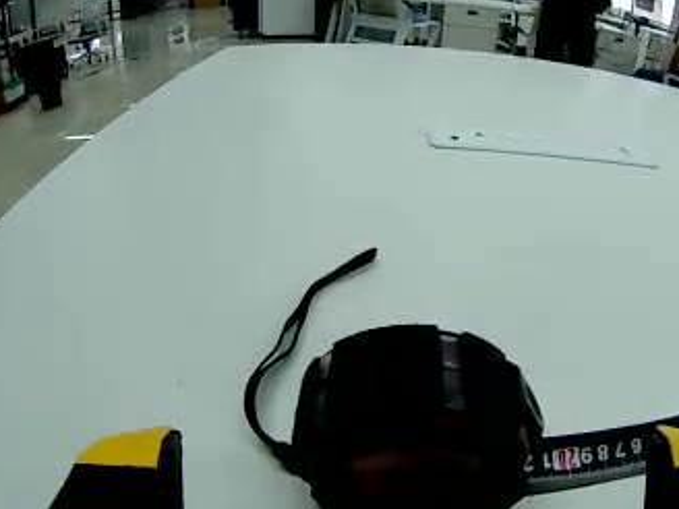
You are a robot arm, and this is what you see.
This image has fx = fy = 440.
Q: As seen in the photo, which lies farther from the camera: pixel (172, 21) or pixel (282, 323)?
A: Pixel (172, 21).
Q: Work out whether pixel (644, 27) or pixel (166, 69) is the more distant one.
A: Pixel (166, 69).
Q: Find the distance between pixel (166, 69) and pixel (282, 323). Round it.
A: Approx. 431 cm.
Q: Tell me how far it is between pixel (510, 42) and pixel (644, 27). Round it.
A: Approx. 134 cm.
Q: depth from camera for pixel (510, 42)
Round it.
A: Approx. 290 cm.
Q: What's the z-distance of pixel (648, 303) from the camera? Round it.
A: Approx. 25 cm.
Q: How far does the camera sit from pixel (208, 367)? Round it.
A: Approx. 23 cm.
